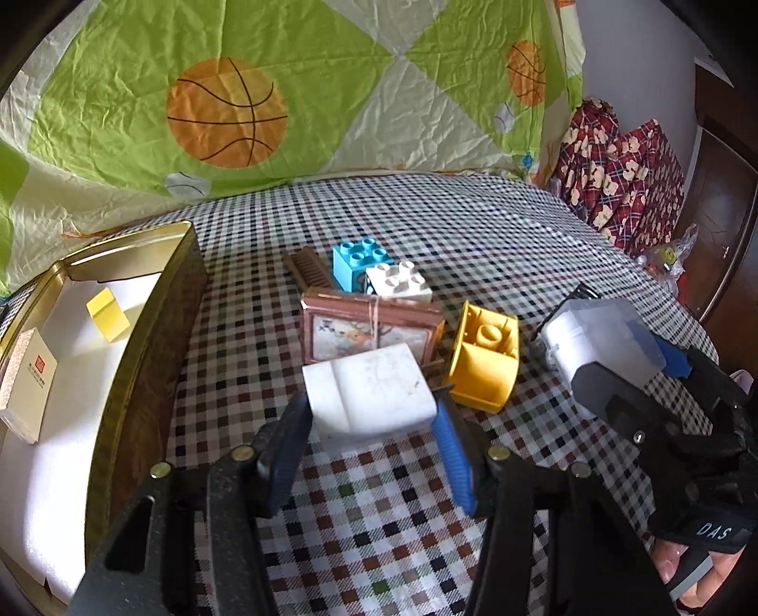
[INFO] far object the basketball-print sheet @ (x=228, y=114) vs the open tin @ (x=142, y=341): basketball-print sheet
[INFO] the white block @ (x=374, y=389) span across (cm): 5
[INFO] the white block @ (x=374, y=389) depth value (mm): 111
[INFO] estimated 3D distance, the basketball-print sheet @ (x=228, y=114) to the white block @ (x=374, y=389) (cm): 36
